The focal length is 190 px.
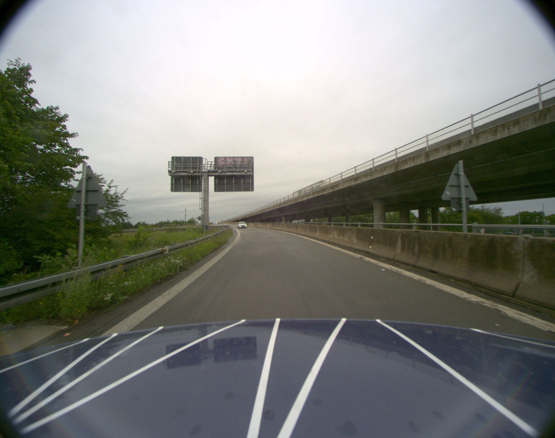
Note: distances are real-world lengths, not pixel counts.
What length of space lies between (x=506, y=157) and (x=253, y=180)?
66.9ft

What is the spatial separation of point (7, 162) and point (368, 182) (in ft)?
64.3

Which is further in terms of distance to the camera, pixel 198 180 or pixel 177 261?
pixel 198 180

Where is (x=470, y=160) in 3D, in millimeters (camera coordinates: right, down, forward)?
(11745, -3682, 11915)

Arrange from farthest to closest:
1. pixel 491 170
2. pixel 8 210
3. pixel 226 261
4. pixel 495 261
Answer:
pixel 491 170
pixel 226 261
pixel 8 210
pixel 495 261

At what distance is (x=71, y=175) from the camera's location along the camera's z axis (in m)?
6.82

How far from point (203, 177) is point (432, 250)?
2146 centimetres

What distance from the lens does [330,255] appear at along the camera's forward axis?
913 cm

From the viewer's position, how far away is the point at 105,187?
6.65 metres

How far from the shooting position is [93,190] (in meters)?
4.65

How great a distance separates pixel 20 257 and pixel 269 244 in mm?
10635

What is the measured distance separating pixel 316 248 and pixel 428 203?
88.6 ft

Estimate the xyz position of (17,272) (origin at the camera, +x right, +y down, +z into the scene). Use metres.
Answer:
(-5.87, 1.16, 4.38)

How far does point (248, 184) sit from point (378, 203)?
587 inches

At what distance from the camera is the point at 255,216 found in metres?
73.6

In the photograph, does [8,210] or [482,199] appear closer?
[8,210]

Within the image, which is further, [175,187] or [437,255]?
[175,187]

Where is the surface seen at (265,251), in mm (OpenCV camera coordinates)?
(-734, 1661, 10786)

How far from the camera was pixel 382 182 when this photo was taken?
17.6 meters

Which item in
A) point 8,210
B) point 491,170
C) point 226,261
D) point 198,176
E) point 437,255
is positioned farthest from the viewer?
point 198,176

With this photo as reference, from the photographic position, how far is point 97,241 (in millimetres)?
7309

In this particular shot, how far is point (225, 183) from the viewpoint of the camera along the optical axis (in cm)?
2324

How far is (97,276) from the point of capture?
3967 millimetres
